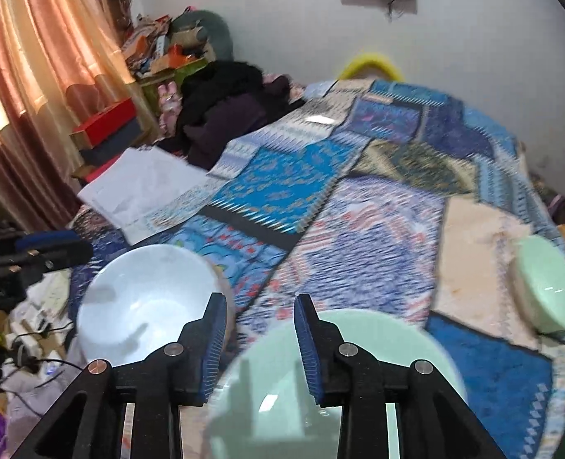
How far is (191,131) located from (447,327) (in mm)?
698

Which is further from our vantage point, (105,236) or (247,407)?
(105,236)

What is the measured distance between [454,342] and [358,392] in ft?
0.638

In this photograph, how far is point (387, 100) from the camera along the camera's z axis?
635 mm

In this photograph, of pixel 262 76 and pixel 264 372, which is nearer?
pixel 264 372

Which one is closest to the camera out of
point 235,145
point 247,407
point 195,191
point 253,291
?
point 247,407

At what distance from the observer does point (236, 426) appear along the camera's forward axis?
0.142 meters

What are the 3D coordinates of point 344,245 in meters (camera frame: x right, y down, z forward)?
(0.072, 0.018, 0.290)

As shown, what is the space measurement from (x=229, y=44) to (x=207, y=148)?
3.943ft

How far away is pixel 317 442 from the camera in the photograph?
0.141m

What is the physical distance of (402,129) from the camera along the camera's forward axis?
0.529m

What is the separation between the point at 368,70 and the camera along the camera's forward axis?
1193 millimetres

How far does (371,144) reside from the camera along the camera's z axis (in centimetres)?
45.8

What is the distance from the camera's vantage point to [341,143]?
478 millimetres

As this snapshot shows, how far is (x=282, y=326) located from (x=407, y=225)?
0.675 ft

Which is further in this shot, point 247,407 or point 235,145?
point 235,145

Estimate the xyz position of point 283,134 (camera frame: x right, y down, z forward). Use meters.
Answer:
(0.007, -0.229, 0.584)

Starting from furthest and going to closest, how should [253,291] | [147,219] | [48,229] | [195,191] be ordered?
[48,229]
[195,191]
[147,219]
[253,291]

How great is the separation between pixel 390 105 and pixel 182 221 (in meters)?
0.627

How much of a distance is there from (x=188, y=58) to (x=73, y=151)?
90.8cm

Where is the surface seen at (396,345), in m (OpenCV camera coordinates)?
(0.094, 0.091, 0.176)

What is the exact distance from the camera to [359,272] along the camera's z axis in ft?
0.825

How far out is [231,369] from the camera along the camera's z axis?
0.170 metres
